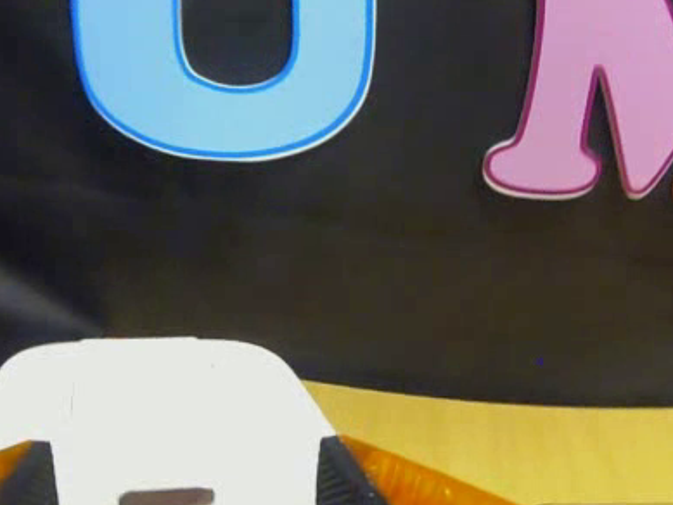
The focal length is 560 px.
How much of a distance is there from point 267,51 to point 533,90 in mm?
243

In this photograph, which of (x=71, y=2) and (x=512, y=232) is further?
(x=512, y=232)

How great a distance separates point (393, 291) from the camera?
1.941 feet

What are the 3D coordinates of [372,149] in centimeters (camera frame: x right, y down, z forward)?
(3.6, -10.6, 50.3)

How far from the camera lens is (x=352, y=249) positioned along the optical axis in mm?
566

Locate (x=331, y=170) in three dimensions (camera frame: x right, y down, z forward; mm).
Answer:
(-3, -87, 518)

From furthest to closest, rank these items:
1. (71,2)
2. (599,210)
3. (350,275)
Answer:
(350,275)
(599,210)
(71,2)

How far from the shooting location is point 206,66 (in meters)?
0.468

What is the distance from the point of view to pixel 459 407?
689mm

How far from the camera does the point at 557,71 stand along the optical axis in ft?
1.455

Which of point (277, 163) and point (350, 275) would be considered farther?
point (350, 275)

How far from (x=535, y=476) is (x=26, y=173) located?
698 mm

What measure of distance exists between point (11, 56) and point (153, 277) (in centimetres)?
32.7

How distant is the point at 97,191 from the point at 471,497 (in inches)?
21.18

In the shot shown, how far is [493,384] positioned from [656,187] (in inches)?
12.81

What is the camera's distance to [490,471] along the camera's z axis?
57.0 cm

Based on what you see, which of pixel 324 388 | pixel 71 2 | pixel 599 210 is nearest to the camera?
pixel 71 2

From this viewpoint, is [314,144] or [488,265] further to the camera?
[488,265]

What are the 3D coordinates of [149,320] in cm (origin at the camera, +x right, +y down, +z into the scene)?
(-22.7, 9.9, 65.2)

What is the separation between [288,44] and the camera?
454mm

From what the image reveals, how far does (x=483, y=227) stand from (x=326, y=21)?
265 mm

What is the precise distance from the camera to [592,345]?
0.615 m

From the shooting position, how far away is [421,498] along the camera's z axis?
0.391 ft
